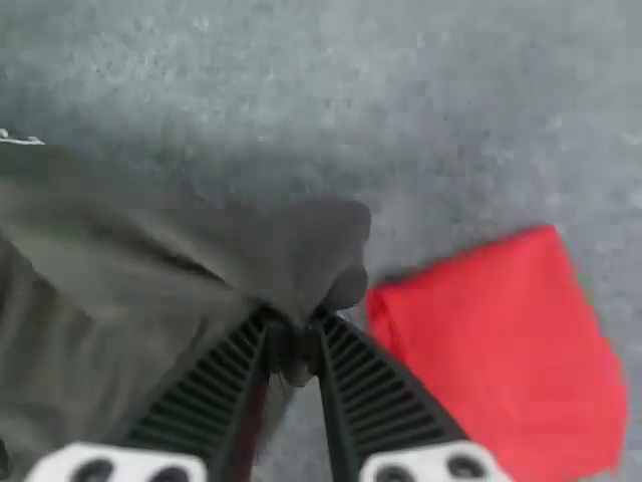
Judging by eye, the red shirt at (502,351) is 284 millimeters from the camera.
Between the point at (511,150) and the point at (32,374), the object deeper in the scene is the point at (511,150).
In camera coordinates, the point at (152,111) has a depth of 281 millimeters.
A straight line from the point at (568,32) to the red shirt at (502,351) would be 240 millimeters long.
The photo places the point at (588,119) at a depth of 336 millimeters.
